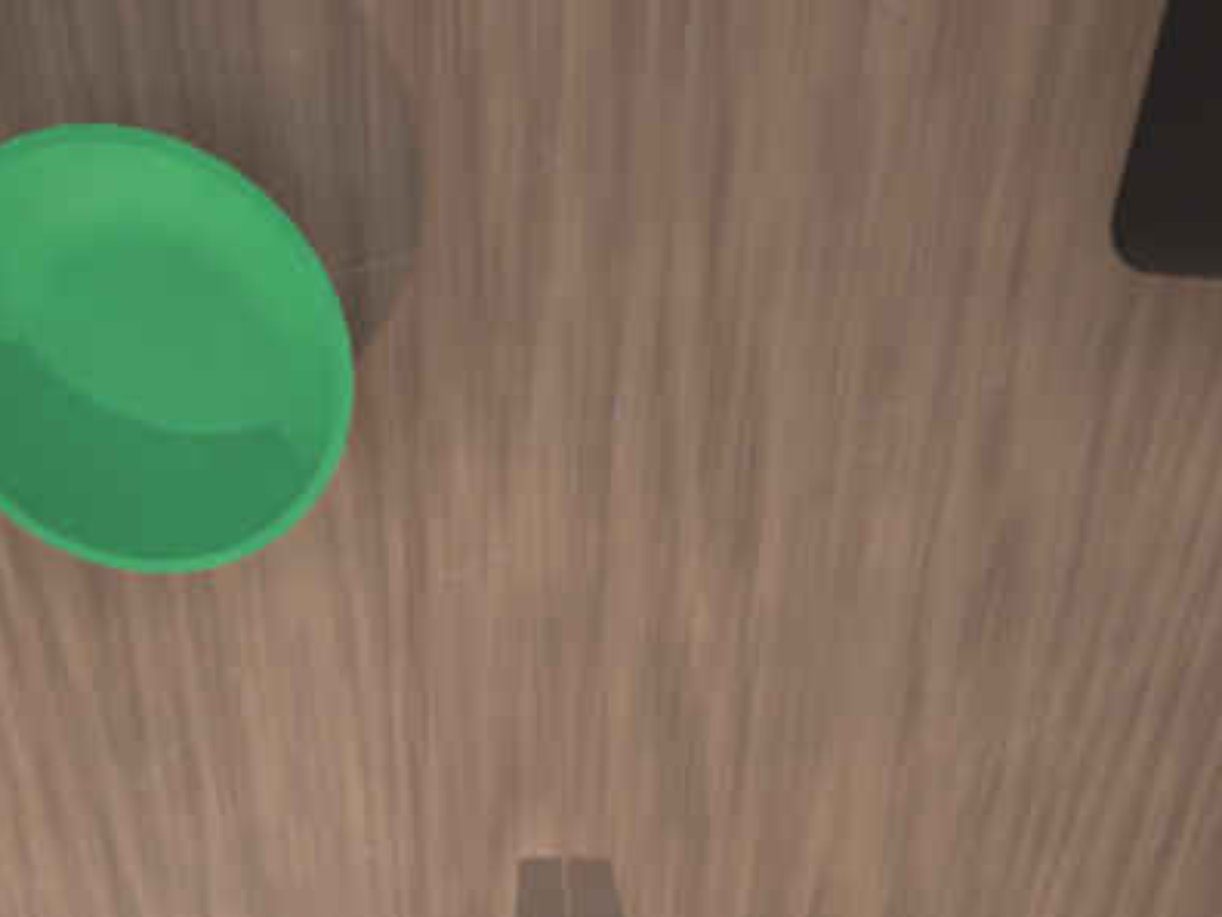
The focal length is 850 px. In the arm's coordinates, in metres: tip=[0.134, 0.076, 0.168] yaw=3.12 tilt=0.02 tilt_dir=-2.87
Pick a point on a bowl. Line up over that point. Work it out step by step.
Bowl: pixel (128, 347)
Spot straight below the gripper: (539, 651)
Error right in the picture ≈ -0.091 m
Error up in the picture ≈ 0.075 m
Picture right, in the arm's axes = (cos(yaw), sin(yaw)) = (cos(3.12), sin(3.12)) = (-1.000, 0.022)
Picture up, in the arm's axes = (-sin(yaw), cos(yaw)) = (-0.022, -1.000)
Move = error right · picture right + error up · picture up = -0.091 · (-1.000, 0.022) + 0.075 · (-0.022, -1.000) = (0.089, -0.077) m
Goal = tip + move = (0.134, 0.076) + (0.089, -0.077) = (0.223, -0.001) m
Length of the move = √(0.089² + (-0.077)²) = 0.118 m
Already lined up (within 0.02 m)? 0.118 ≥ 0.02, so no
